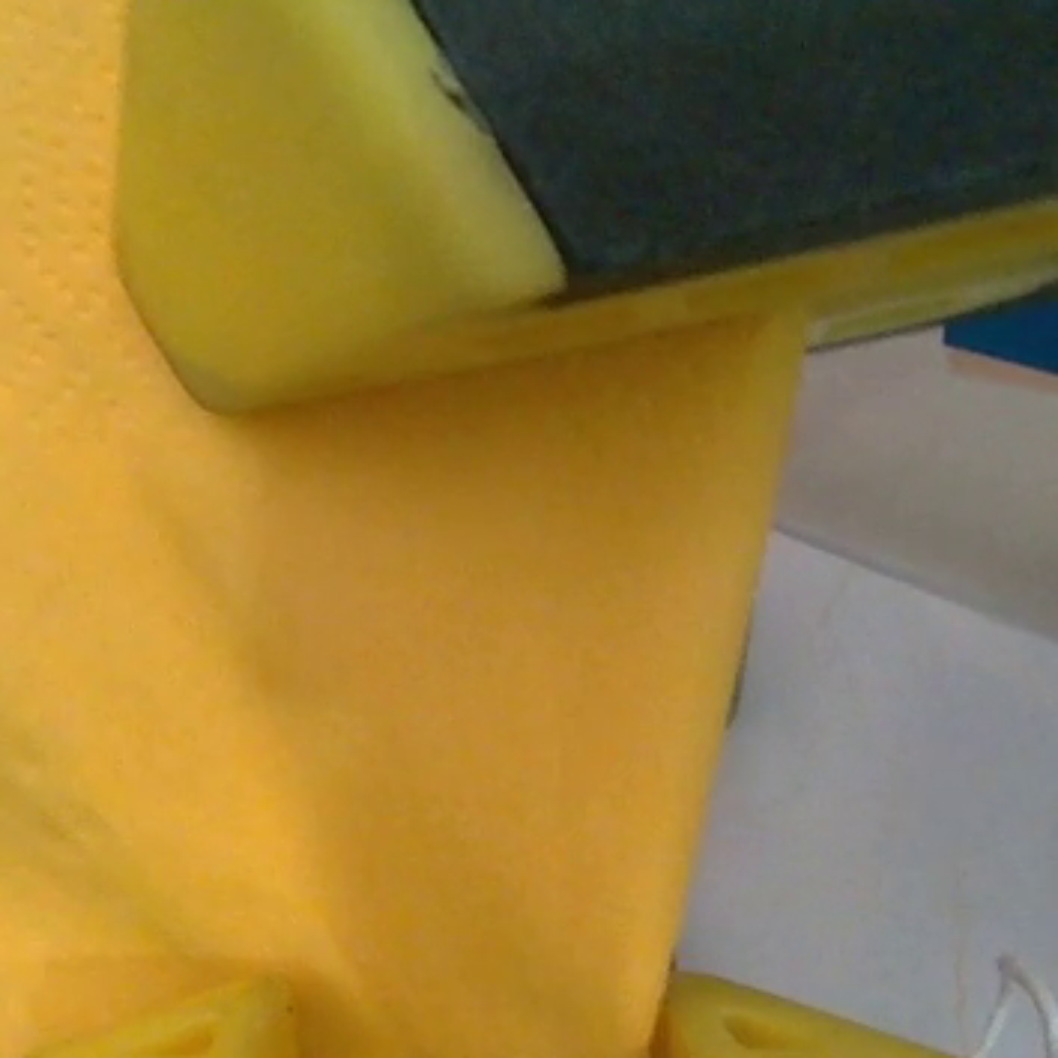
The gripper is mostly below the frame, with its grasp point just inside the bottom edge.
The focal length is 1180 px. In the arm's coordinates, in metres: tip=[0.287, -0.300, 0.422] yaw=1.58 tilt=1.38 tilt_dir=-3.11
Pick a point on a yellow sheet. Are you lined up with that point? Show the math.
Yellow sheet: at (333, 697)
Spot straight below the gripper: (469, 1036)
Offset right in the image: about -0.006 m
Offset up in the image: about 0.007 m
Image right, in the arm's axes = (cos(yaw), sin(yaw)) = (cos(1.58), sin(1.58)) = (-0.009, 1.000)
Image up, in the arm's axes = (-sin(yaw), cos(yaw)) = (-1.000, -0.009)
Move = offset right * image right + offset up * image up = -0.006 * (-0.009, 1.000) + 0.007 * (-1.000, -0.009) = (-0.007, -0.006) m
Goal = tip + move = (0.287, -0.300) + (-0.007, -0.006) = (0.280, -0.306) m
Distance to move = sqrt((-0.007)^2 + (-0.006)^2) = 0.009 m
Lined up (within 0.02 m)? 0.009 < 0.02, so yes
